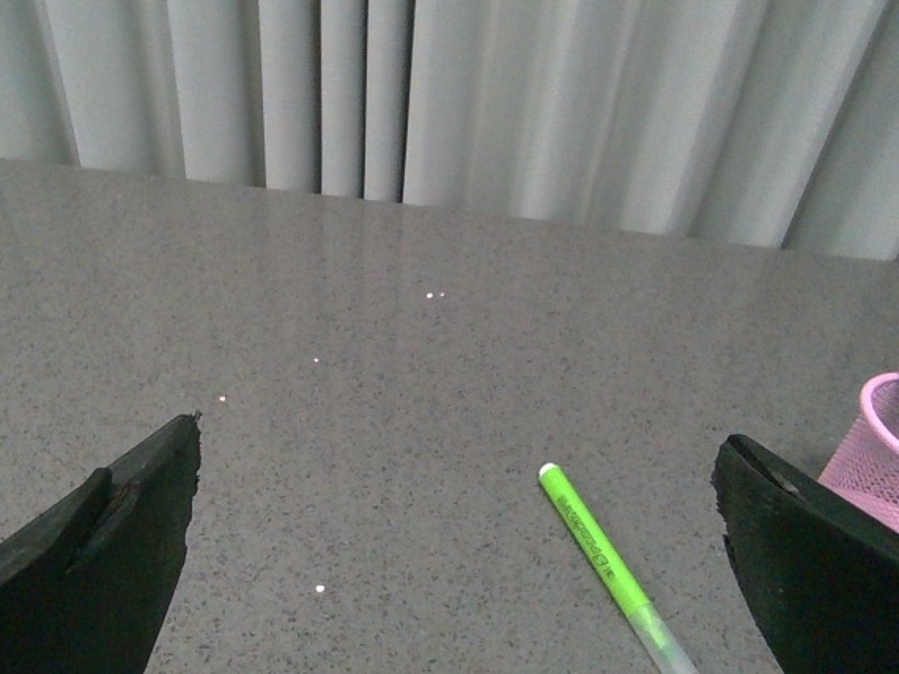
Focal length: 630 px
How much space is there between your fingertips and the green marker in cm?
Approx. 26.6 cm
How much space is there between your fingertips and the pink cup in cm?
Approx. 33.0 cm
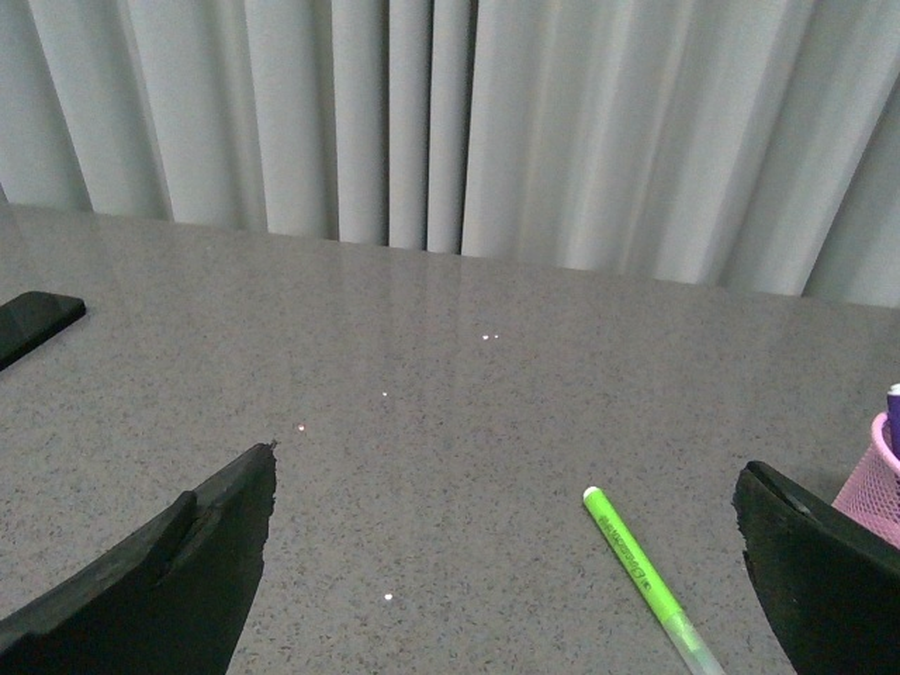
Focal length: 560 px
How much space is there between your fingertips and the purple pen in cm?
Approx. 33.3 cm
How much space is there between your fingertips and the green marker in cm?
Approx. 26.6 cm
